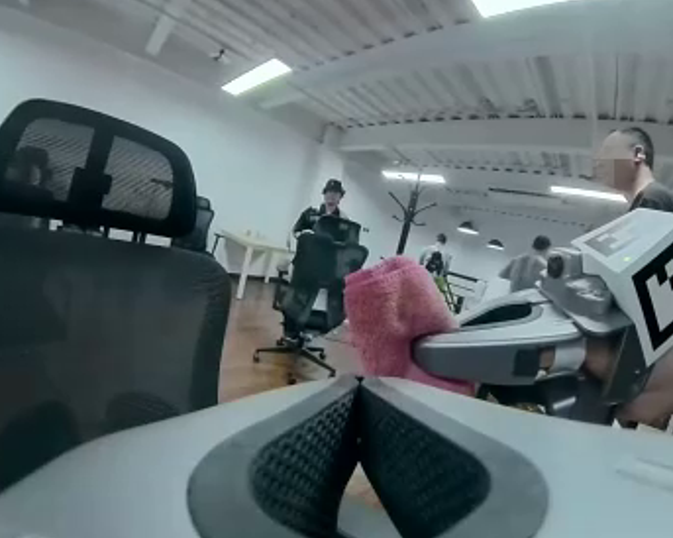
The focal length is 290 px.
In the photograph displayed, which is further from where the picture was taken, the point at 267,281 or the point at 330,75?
the point at 267,281

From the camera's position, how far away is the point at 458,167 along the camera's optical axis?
14.444 ft

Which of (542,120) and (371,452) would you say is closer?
(371,452)

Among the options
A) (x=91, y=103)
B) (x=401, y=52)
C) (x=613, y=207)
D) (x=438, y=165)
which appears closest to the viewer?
(x=401, y=52)

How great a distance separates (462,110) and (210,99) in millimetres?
3135

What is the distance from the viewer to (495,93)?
7.862ft

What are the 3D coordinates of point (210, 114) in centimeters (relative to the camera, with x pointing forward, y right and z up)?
(339.2, -165.2, 196.2)

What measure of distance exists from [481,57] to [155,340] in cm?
244.2

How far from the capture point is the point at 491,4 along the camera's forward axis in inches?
34.99

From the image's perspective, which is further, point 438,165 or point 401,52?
point 438,165

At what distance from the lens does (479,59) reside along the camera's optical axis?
5.628 feet

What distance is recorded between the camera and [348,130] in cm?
441.9

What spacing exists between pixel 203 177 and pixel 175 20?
190.3cm

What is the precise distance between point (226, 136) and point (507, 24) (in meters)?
3.42

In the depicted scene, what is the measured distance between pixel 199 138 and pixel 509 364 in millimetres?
4086

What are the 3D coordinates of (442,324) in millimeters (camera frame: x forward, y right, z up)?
(192, 71, -39)

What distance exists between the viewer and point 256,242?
3692mm

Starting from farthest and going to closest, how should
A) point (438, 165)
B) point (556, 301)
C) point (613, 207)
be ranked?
point (438, 165) > point (613, 207) > point (556, 301)

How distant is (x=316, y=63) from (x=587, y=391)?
3.58 metres

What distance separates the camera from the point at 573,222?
11.757 feet

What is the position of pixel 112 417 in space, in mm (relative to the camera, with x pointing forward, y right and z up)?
(338, -304, -208)

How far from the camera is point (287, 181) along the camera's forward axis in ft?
14.44

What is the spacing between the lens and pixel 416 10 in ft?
5.44
